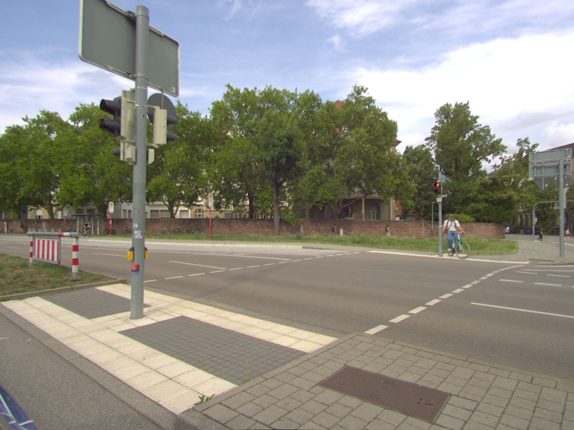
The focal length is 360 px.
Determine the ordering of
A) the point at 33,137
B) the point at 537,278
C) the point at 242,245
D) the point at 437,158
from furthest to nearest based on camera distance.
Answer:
the point at 437,158 → the point at 33,137 → the point at 242,245 → the point at 537,278

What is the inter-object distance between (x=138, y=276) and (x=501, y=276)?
31.1 ft

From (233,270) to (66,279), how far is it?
419cm

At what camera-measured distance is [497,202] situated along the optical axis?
53.9m

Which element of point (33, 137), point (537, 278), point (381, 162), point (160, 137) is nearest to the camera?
point (160, 137)

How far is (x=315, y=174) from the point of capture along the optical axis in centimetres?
4105

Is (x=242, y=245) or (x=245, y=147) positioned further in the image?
(x=245, y=147)

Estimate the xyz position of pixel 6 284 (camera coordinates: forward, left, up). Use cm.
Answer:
(796, 633, -152)

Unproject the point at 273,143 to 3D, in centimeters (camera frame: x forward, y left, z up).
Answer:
(2557, 95, 501)

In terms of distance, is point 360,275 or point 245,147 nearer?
point 360,275

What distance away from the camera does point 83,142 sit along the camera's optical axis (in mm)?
45579

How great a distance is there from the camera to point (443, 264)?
12.0 meters

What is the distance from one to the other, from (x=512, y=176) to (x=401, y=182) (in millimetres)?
19349

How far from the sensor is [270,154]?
26.9m

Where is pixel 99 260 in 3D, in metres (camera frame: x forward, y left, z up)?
(13.53, 7.15, -1.69)

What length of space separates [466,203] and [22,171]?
66.9m

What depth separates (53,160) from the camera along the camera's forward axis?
48.7 metres

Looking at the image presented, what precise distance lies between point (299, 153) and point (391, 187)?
18.8m

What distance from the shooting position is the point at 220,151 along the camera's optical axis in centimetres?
4647

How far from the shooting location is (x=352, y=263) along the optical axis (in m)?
12.2

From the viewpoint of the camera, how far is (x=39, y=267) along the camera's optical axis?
10.5 m

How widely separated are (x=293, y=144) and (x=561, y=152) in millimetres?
15762
